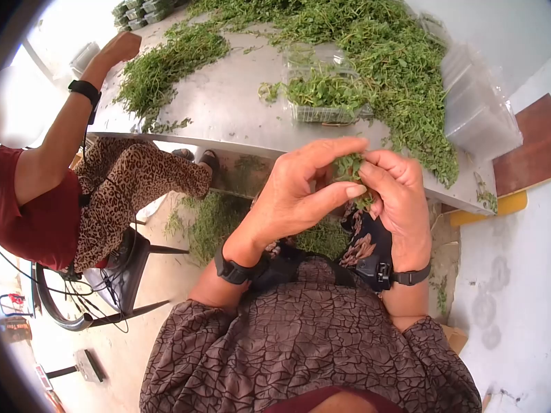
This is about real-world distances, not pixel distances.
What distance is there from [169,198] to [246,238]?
42.93 inches

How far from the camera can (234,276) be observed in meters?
0.239

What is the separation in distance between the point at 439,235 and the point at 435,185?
91.8 centimetres

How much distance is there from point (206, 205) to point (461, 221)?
1451 mm

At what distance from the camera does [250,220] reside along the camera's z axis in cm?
21.4

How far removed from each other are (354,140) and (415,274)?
0.195m

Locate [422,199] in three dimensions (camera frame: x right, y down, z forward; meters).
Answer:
(0.153, -0.008, 0.183)

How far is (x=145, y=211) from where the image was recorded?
1096 millimetres

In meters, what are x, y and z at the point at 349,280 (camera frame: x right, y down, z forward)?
(0.145, 0.148, 0.383)

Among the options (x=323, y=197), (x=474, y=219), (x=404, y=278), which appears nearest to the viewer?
(x=323, y=197)

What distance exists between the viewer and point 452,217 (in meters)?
0.908

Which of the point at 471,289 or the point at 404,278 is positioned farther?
the point at 471,289

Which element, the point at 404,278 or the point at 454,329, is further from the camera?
the point at 454,329

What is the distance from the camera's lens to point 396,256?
9.55 inches

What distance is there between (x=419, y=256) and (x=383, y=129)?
220 mm

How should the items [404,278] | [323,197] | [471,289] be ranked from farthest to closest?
[471,289] → [404,278] → [323,197]

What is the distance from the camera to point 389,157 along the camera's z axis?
0.639ft

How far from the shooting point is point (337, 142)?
17.6cm

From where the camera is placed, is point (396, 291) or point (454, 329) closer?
point (396, 291)

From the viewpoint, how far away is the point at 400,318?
0.251 meters

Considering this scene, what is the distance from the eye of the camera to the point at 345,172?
0.658 ft

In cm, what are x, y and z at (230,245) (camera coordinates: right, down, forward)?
(-5.1, 4.3, 23.4)

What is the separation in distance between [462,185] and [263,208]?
1.227 feet
